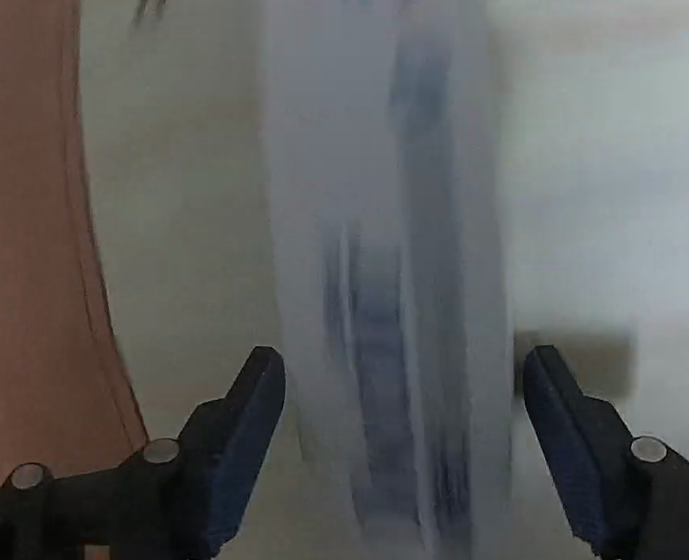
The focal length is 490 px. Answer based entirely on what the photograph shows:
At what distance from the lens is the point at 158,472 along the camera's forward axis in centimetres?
7.6

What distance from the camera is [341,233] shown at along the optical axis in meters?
0.112

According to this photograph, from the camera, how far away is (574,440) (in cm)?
8.0

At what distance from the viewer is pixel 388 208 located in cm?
11.0

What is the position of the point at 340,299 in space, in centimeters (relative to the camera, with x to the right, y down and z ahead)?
(-0.1, 0.5, 11.4)

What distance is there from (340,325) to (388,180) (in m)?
0.035

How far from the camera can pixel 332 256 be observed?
0.113 meters

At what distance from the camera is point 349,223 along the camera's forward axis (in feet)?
0.367

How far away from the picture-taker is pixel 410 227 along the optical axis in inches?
4.32

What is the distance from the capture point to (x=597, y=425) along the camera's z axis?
0.265 feet

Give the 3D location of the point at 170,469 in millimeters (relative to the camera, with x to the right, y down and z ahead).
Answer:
(-31, 33, 77)
